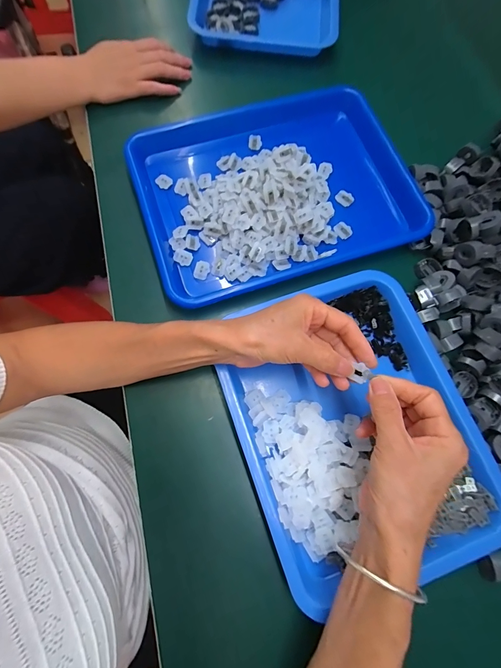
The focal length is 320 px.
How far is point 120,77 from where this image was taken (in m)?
0.397

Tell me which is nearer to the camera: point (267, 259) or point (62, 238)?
point (267, 259)

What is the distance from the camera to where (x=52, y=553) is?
0.760 feet

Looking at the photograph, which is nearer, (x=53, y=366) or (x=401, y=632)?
(x=401, y=632)

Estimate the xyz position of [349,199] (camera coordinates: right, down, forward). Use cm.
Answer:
(12.3, -17.2, 40.3)

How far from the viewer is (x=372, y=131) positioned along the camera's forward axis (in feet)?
1.375

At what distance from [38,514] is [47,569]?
3.6 centimetres

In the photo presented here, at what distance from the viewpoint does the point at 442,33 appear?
832 millimetres

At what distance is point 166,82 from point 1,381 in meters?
0.434

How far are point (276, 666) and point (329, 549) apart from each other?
103mm

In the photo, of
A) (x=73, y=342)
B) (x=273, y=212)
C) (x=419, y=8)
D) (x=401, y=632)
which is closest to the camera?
(x=401, y=632)

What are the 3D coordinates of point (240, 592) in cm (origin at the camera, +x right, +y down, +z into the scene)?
(-1.1, 24.3, 31.6)

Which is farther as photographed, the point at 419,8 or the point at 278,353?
the point at 419,8

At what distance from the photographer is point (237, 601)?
1.030ft

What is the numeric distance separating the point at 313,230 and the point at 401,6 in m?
0.901

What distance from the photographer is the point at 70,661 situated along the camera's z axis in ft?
0.671

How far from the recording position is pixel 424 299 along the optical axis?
0.365 meters

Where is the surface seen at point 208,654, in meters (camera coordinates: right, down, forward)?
(-0.039, 0.283, 0.299)

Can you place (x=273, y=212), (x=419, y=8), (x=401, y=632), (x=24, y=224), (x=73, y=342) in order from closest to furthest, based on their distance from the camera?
1. (x=401, y=632)
2. (x=73, y=342)
3. (x=273, y=212)
4. (x=24, y=224)
5. (x=419, y=8)

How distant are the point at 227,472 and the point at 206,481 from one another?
0.92 inches

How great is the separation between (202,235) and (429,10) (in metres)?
0.985

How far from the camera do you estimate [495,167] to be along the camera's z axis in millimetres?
378

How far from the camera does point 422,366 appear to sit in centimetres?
36.0
